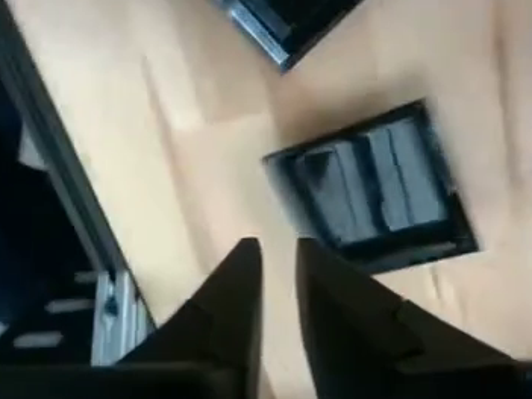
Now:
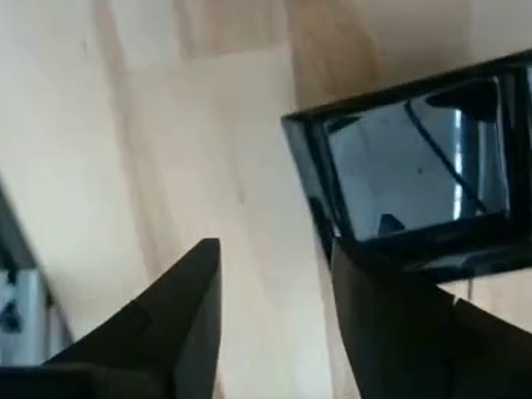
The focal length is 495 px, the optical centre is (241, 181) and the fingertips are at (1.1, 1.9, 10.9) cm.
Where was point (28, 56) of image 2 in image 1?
[115, 129]
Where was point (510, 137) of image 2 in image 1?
[422, 161]
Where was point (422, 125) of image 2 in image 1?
[357, 154]
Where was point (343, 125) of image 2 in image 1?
[309, 157]
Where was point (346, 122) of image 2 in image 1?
[310, 155]
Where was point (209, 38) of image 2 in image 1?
[219, 112]
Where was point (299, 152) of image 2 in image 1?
[284, 180]
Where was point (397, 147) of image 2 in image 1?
[342, 172]
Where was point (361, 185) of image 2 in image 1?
[323, 200]
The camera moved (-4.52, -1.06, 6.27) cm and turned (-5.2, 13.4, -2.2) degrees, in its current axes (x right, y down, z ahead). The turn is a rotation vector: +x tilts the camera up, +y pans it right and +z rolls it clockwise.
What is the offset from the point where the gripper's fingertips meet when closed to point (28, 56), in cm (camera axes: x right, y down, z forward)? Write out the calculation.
In image 1: (115, 129)
Lens distortion: small
With the camera's turn undone = (115, 129) rotated by (5.2, -13.4, 2.2) degrees = (-18, 68)
Shift in x = -18 − 28 = -46 px
Pixels from centre = -18 − 241 = -259 px
Depth = (focal length × move right − pixels from centre × move ahead) ÷ shift = (495 × (-4.52) − (-259) × 6.27) ÷ (-46) = (-2237.4 − (-1623.93)) ÷ (-46) = -613.47 ÷ (-46) = 13.3 cm
Right of the camera = (x − centre x) × depth ÷ focal length = (28 − 241) × 13.3 ÷ 495 = -5.7 cm
Down from the camera = (y − centre y) × depth ÷ focal length = (56 − 181) × 13.3 ÷ 495 = -3.4 cm
From the fingertips = (right, down, depth) − fingertips = (-5.7, -3.4, 13.3) − (1.1, 1.9, 10.9) = (-6.8, -5.3, 2.4) cm
Would closing now pinch that exact spot? no
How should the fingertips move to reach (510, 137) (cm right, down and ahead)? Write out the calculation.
In image 1: (422, 161)
Lens distortion: small
With the camera's turn undone = (422, 161) rotated by (5.2, -13.4, 2.2) degrees = (301, 122)
Shift in x = 301 − 510 = -209 px
Pixels from centre = 301 − 241 = 60 px
Depth = (focal length × move right − pixels from centre × move ahead) ÷ shift = (495 × (-4.52) − 60 × 6.27) ÷ (-209) = (-2237.4 − 376.2) ÷ (-209) = -2613.6 ÷ (-209) = 12.5 cm
Right of the camera = (x − centre x) × depth ÷ focal length = (510 − 241) × 12.5 ÷ 495 = 6.8 cm
Down from the camera = (y − centre y) × depth ÷ focal length = (137 − 181) × 12.5 ÷ 495 = -1.1 cm
From the fingertips = (right, down, depth) − fingertips = (6.8, -1.1, 12.5) − (1.1, 1.9, 10.9) = (5.7, -3.0, 1.6) cm
Would closing now pinch that exact spot? no
